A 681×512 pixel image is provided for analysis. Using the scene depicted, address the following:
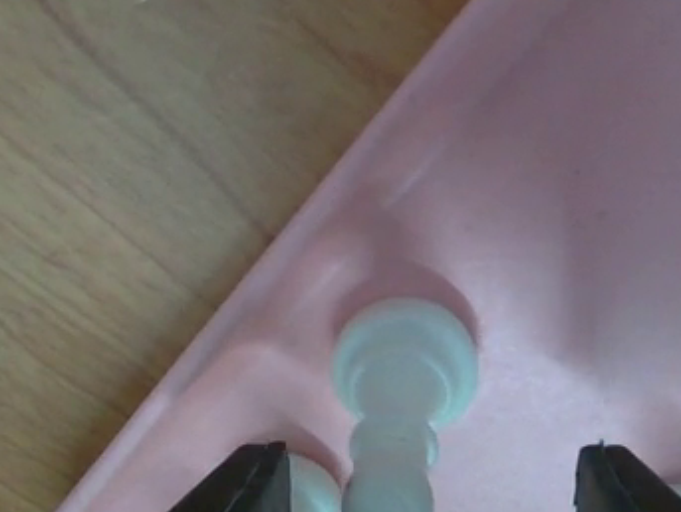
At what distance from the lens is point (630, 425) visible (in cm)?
10.9

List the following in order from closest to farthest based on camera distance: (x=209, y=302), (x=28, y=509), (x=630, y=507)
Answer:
(x=630, y=507)
(x=209, y=302)
(x=28, y=509)

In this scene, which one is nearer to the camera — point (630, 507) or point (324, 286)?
point (630, 507)

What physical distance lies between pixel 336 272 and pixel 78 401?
0.05 meters

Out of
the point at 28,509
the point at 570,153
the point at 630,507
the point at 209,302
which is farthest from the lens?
the point at 28,509

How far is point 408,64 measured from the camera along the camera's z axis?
94mm

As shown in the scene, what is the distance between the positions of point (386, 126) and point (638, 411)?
0.188 ft

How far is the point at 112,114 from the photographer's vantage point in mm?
103

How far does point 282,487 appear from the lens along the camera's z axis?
0.308 ft

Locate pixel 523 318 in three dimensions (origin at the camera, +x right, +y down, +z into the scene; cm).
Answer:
(2.5, 0.8, 10.4)

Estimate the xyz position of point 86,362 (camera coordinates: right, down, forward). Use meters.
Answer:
(-0.038, 0.016, 0.122)

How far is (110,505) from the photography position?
127mm

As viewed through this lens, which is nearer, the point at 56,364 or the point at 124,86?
the point at 124,86

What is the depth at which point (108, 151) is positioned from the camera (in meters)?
0.10

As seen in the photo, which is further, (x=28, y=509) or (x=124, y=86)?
(x=28, y=509)

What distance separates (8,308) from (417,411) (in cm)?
6.3

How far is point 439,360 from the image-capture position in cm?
10.1

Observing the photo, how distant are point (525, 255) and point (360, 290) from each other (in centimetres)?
2.3

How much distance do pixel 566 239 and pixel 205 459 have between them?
65mm

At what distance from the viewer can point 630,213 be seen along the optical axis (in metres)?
0.10

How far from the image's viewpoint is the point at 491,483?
0.385 ft

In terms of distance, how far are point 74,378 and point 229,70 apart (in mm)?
56

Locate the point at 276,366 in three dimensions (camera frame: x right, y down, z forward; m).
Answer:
(-0.009, 0.016, 0.113)
